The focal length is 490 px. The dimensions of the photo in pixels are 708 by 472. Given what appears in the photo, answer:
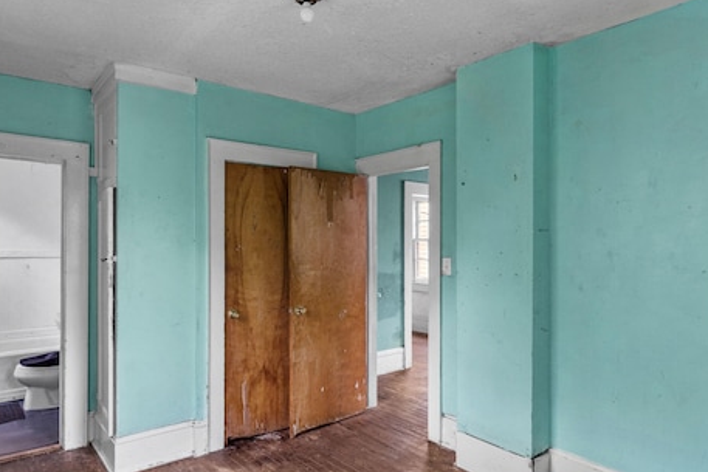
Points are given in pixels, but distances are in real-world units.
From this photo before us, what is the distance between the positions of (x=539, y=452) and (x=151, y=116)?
113 inches

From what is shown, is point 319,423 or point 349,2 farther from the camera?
point 319,423

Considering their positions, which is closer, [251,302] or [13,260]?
[251,302]

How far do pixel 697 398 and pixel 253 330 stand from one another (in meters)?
2.55

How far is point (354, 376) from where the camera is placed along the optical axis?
3.73 m

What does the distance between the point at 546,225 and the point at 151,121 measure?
2.35 metres

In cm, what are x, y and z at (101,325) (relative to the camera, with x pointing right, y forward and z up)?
(-158, 317, -56)

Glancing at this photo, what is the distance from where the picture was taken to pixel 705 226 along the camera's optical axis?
1998mm

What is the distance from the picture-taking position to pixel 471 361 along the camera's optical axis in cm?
281

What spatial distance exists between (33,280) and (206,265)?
7.19 ft

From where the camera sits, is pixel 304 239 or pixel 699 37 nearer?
pixel 699 37

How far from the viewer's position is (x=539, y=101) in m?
2.52

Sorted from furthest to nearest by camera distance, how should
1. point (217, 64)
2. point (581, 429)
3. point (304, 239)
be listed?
1. point (304, 239)
2. point (217, 64)
3. point (581, 429)

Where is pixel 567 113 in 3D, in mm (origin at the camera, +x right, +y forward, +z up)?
(1117, 2496, 637)

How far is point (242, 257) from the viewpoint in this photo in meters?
3.34

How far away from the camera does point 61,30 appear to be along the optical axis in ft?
7.96

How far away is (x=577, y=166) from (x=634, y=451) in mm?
1387

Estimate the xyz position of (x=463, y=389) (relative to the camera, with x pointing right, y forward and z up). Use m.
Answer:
(0.65, 2.84, -0.90)

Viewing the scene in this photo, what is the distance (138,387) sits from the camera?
2948 millimetres

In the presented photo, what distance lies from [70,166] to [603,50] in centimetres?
318

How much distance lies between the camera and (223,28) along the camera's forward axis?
2.40 m

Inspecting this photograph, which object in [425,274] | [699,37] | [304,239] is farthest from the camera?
[425,274]

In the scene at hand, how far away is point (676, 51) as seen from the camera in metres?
2.08
